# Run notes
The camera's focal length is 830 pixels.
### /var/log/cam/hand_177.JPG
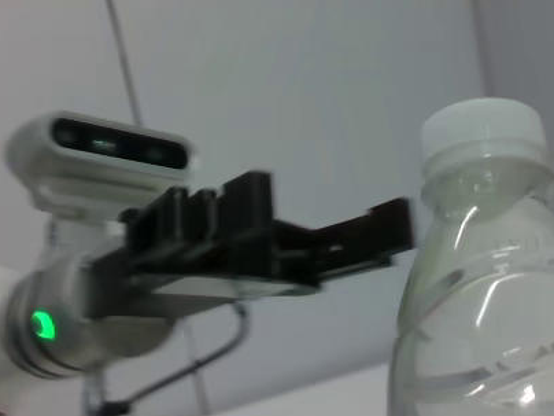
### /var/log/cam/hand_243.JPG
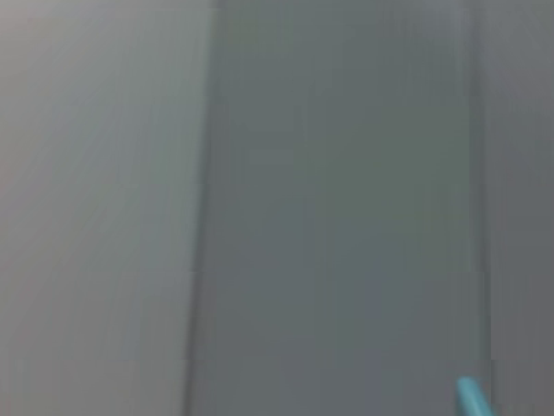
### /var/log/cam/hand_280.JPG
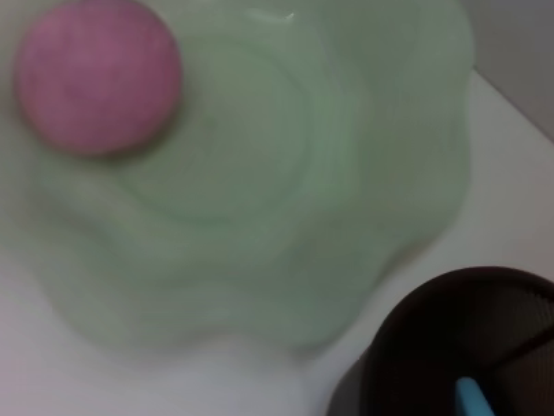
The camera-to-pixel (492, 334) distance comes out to 29 cm.
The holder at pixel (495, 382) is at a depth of 31 cm.
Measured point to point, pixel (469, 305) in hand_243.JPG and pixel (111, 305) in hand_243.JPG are 39 cm apart.
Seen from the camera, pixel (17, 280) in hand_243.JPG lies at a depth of 77 cm.
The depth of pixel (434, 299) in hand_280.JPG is 26 cm.
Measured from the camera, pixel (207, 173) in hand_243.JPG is 93 cm away.
